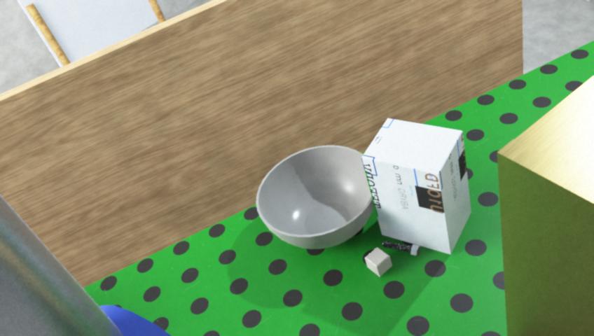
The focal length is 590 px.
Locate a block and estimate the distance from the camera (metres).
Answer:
[378,261], 0.686 metres

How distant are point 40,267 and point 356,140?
0.809 meters

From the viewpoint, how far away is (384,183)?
0.661 meters

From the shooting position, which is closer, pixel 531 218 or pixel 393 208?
pixel 531 218

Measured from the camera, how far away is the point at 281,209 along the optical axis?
78.6cm

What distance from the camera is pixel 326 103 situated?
105.6cm

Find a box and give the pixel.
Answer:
(419, 183)

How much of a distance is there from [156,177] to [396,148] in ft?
1.675

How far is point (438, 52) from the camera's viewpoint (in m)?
1.081

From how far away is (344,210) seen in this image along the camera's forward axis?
2.562ft

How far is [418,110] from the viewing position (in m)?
1.147

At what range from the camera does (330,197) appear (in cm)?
80.2

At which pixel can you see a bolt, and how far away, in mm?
[403, 248], 705 mm

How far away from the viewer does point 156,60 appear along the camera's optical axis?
89.2cm

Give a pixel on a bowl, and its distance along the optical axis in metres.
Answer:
[316,197], 0.807 metres

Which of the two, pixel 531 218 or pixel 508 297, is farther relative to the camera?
pixel 508 297

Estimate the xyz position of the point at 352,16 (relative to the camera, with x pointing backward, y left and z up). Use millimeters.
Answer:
(-972, -92, 250)

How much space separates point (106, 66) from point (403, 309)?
1.796 feet

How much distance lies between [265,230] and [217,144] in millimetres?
272

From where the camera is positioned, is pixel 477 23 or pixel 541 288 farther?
pixel 477 23

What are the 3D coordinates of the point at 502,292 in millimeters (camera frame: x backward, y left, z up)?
(-639, -223, -135)
